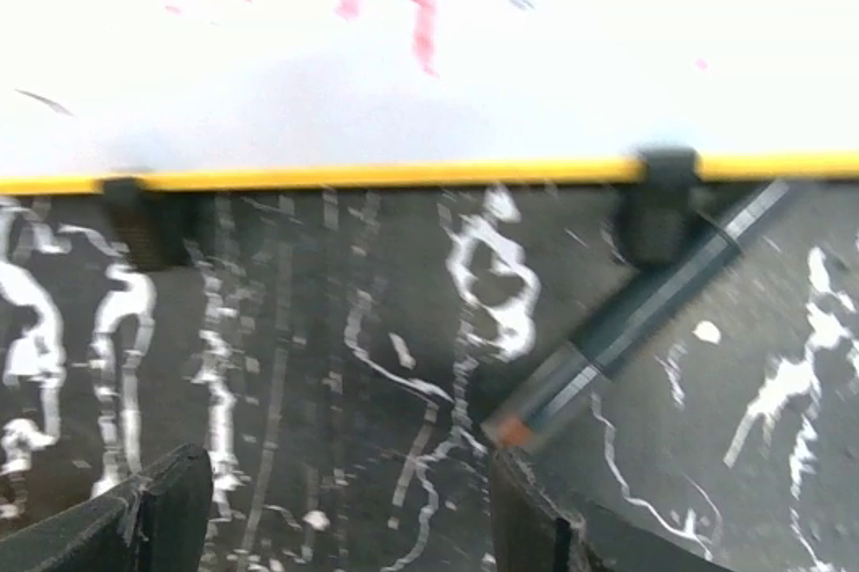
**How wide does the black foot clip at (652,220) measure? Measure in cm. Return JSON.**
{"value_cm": 1.8}

